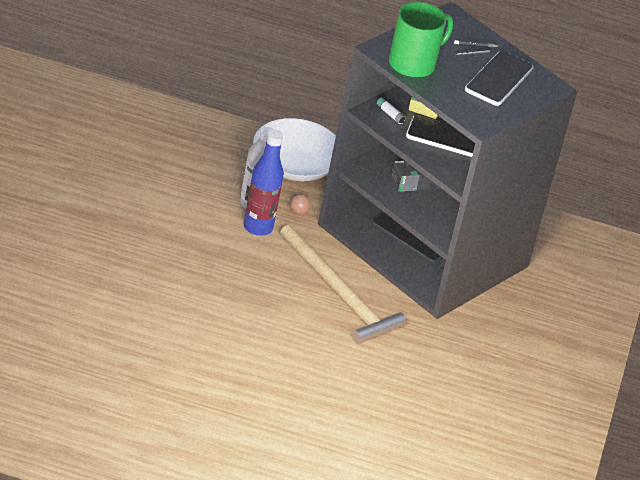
range to the ball at (x=300, y=204): 16.5ft
the battery at (x=391, y=110) camera range: 15.8ft
est. distance point (x=392, y=430) to the hammer at (x=344, y=292): 1.1ft
camera-to-hammer at (x=344, y=292) distance: 15.9ft
estimated 3D distance, the ball at (x=300, y=204) to the battery at (x=391, y=110): 1.0ft
the bottle at (x=265, y=188) z distance from camera: 16.1ft
